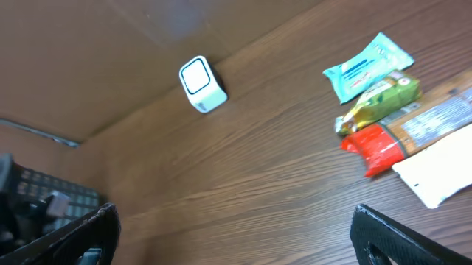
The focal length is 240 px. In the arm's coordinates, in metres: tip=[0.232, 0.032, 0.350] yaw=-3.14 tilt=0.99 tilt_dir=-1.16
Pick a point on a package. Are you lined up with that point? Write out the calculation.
Package: pixel (395, 91)
Going straight down, the gripper lands at: (351, 239)
Offset right in the picture ≈ 0.109 m
Offset up in the picture ≈ 0.212 m
Picture right, in the arm's axes = (cos(yaw), sin(yaw)) = (cos(-3.14), sin(-3.14)) = (-1.000, -0.002)
Picture up, in the arm's axes = (-sin(yaw), cos(yaw)) = (0.002, -1.000)
Move = offset right × picture right + offset up × picture up = 0.109 × (-1.000, -0.002) + 0.212 × (0.002, -1.000) = (-0.109, -0.212) m
New position = tip + move = (0.232, 0.032) + (-0.109, -0.212) = (0.123, -0.180) m
Distance to move = √((-0.109)² + (-0.212)²) = 0.238 m
Lined up (within 0.02 m)? 0.238 ≥ 0.02, so no
